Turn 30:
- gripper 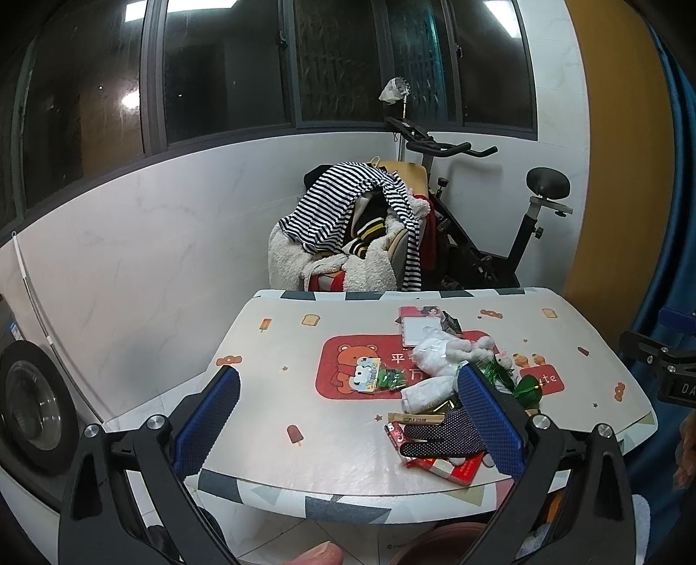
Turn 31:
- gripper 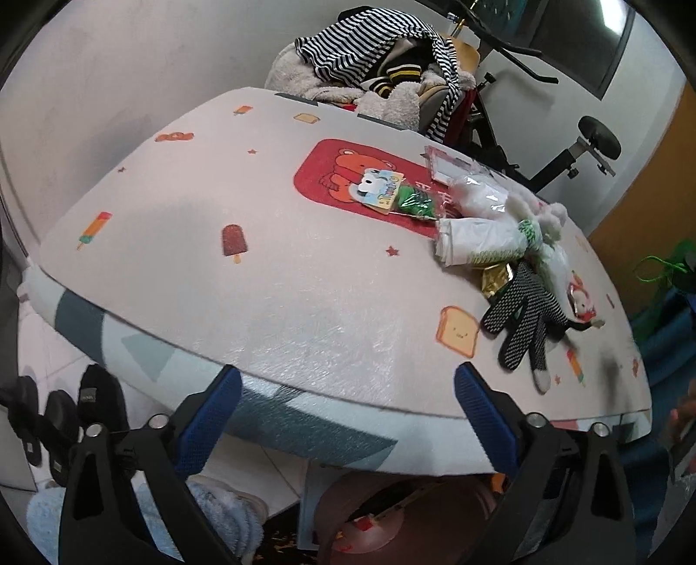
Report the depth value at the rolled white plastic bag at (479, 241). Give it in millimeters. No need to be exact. 228 millimeters.
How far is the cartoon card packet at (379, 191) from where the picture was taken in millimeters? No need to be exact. 283 millimeters.
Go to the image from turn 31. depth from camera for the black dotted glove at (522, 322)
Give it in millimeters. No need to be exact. 205 millimeters.
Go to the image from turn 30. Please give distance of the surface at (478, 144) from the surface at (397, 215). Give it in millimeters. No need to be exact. 775 millimeters.
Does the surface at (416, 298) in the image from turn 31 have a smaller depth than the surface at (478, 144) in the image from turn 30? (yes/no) Yes.
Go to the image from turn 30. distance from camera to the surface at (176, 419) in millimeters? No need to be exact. 72 millimeters.
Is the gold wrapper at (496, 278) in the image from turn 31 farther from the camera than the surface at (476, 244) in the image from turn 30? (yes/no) No.
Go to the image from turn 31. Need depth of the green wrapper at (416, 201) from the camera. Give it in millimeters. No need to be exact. 274 millimeters.
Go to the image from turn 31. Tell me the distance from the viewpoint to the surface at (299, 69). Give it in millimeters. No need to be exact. 639 millimeters.
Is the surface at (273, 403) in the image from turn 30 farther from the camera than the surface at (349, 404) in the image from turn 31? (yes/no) Yes.
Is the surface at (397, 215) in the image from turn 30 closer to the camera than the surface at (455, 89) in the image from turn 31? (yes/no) No.
